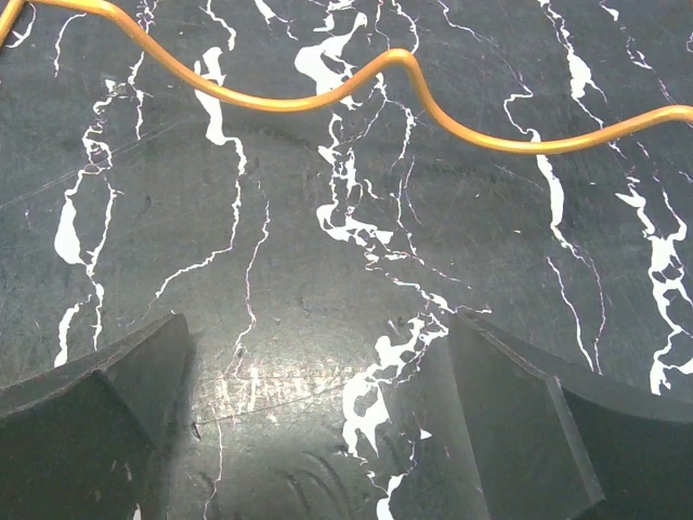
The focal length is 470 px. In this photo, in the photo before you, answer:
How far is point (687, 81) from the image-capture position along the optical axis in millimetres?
247

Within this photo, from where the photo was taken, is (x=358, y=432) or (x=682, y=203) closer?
(x=358, y=432)

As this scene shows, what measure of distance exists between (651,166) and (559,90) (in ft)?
0.18

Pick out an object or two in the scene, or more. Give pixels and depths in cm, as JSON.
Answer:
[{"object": "gold rack", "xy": [317, 103], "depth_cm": 18.9}]

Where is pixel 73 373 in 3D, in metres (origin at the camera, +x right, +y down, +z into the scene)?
(-0.056, 0.023, 0.092)

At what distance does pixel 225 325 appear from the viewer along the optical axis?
0.17 m

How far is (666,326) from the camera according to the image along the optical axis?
0.19m

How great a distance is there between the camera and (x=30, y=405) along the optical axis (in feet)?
0.23

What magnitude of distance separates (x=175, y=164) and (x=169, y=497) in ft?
0.40

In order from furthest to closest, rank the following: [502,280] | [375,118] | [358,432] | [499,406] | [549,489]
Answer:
[375,118] → [502,280] → [358,432] → [499,406] → [549,489]

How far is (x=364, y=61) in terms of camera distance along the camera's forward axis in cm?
22.1

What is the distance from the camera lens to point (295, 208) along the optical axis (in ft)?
0.61

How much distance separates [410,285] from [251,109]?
0.10m

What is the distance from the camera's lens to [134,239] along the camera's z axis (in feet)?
0.56

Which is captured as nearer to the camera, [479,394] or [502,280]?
[479,394]

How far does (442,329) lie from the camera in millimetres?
178

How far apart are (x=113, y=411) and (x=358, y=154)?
140 millimetres

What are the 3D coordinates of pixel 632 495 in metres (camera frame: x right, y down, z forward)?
(0.039, 0.032, 0.065)
